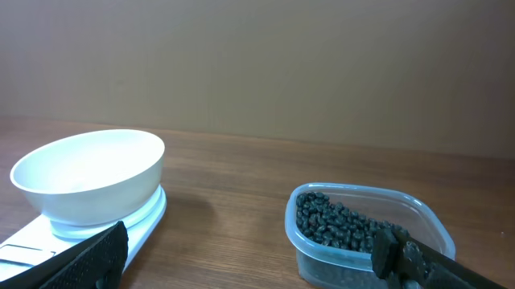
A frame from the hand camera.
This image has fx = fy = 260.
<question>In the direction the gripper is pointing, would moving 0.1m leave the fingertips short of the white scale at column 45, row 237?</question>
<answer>yes</answer>
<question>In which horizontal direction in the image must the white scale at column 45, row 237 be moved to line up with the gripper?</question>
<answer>right</answer>
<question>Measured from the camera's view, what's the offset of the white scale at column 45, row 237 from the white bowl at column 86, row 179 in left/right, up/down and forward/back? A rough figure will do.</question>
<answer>left: 0.00m, down: 0.06m and back: 0.07m</answer>
